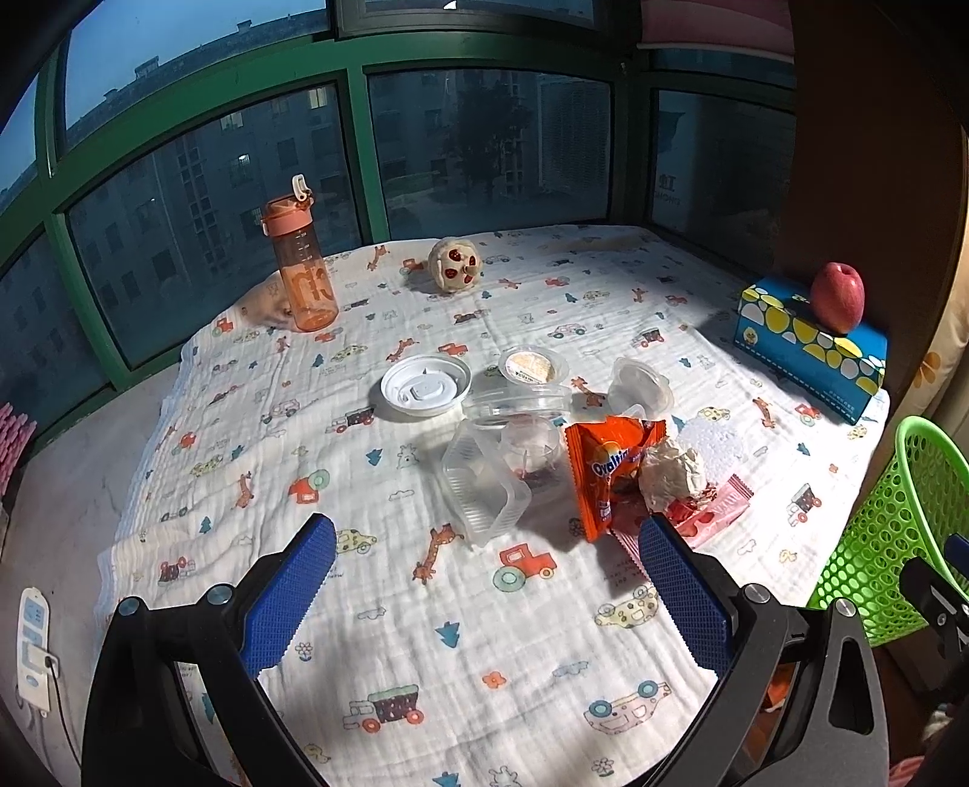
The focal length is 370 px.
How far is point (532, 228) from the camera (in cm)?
73.6
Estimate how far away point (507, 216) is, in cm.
71.9
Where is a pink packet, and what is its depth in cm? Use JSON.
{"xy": [731, 501], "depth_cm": 24.0}
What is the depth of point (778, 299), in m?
0.35
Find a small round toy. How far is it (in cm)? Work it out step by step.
Location: (452, 261)
Edges: (430, 272), (479, 255)
Size in pixels = sqrt((479 - 430)^2 + (272 - 255)^2) = 52 px
Actual size ≈ 7.9 cm
Distance from the camera = focal length * actual size / size in pixels = 370 * 7.9 / 52 = 56.2 cm
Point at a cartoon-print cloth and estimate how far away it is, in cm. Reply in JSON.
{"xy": [415, 673], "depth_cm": 19.4}
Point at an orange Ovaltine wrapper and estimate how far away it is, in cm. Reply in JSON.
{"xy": [604, 452], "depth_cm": 22.2}
